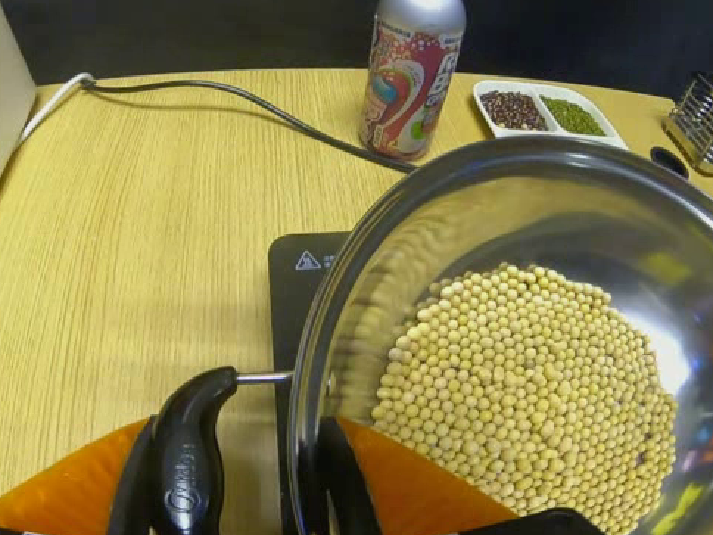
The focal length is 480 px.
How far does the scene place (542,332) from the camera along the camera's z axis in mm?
234

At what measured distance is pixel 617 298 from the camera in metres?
0.25

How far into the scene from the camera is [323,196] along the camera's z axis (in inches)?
13.37

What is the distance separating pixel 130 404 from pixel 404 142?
28.2cm

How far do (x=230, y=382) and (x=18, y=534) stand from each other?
3.50 inches

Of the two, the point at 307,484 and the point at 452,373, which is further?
the point at 452,373

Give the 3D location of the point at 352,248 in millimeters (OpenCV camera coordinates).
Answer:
(-1, -7, 162)

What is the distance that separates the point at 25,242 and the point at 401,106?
301 mm

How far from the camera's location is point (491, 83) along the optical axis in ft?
1.38

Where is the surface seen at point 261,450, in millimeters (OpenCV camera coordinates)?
(-46, 111, 231)

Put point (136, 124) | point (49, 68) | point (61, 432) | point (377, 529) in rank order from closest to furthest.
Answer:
point (377, 529) < point (61, 432) < point (136, 124) < point (49, 68)

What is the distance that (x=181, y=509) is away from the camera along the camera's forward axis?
109mm

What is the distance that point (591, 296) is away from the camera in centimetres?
24.9

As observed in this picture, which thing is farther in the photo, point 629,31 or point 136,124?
point 629,31

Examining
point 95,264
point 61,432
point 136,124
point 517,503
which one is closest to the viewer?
point 517,503

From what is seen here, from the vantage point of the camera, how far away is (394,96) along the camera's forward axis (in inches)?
12.50

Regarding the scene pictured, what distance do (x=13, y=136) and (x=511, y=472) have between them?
46.2cm

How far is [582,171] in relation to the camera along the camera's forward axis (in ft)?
0.69

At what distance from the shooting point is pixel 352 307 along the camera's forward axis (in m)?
0.17

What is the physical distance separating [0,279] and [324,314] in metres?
0.26

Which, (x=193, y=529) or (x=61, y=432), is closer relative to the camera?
(x=193, y=529)

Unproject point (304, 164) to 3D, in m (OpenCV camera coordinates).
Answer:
(-0.039, -0.090, 0.355)

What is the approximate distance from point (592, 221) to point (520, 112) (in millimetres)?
205
